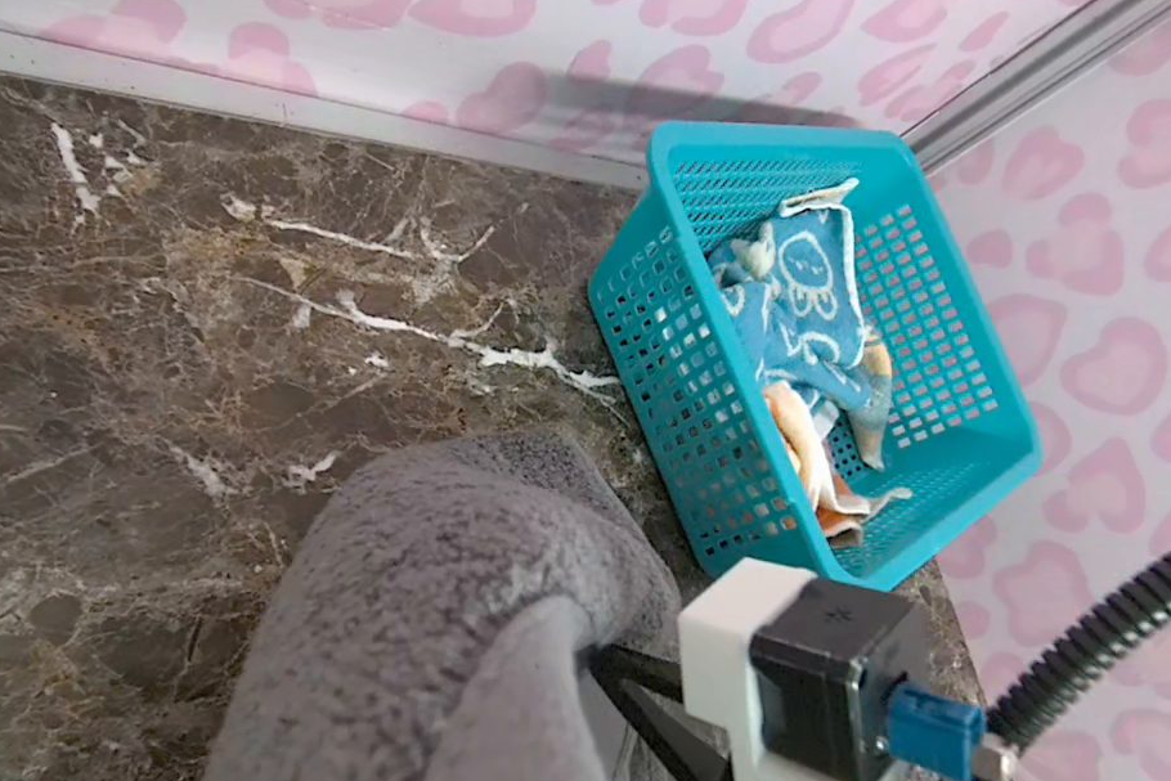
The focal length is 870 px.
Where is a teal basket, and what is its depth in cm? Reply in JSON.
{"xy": [718, 169], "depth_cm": 52.0}
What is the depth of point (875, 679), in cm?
17.5
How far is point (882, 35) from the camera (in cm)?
60.4
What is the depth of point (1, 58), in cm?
36.7
